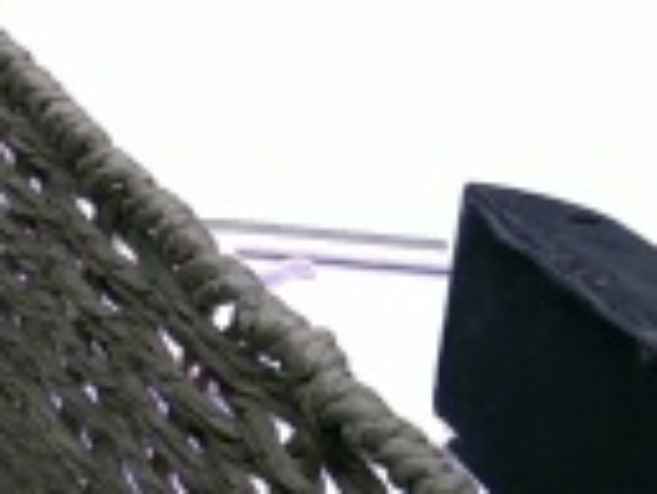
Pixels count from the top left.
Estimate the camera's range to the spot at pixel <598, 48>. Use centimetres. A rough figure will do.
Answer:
49 centimeters.
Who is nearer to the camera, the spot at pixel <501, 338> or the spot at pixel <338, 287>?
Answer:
The spot at pixel <501, 338>.
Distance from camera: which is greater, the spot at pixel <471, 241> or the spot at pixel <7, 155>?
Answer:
The spot at pixel <7, 155>.
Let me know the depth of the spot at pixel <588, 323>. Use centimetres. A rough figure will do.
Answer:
9 centimeters.
